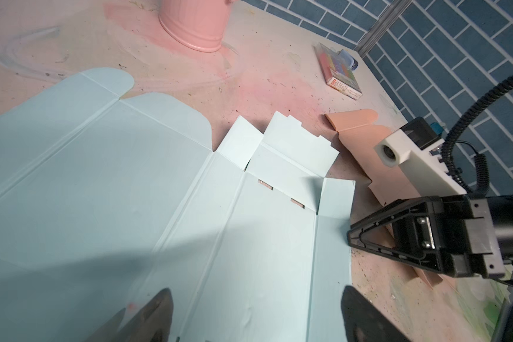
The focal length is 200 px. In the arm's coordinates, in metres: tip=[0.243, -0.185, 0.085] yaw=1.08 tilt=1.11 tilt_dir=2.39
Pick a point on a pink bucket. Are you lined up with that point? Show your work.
Pink bucket: pixel (195, 9)
Going straight down, the gripper lands at: (207, 306)
Error right in the picture ~ -0.068 m
Error up in the picture ~ 0.301 m
Picture right, in the arm's axes = (cos(yaw), sin(yaw)) = (cos(1.08), sin(1.08)) = (0.471, 0.882)
Picture up, in the arm's axes = (-sin(yaw), cos(yaw)) = (-0.882, 0.471)
Move = error right * picture right + error up * picture up = -0.068 * (0.471, 0.882) + 0.301 * (-0.882, 0.471) = (-0.298, 0.082) m
Goal = tip + move = (0.243, -0.185) + (-0.298, 0.082) = (-0.055, -0.103) m
Distance to move = sqrt((-0.298)**2 + 0.082**2) = 0.309 m
Lined up (within 0.02 m)? 0.309 >= 0.02, so no
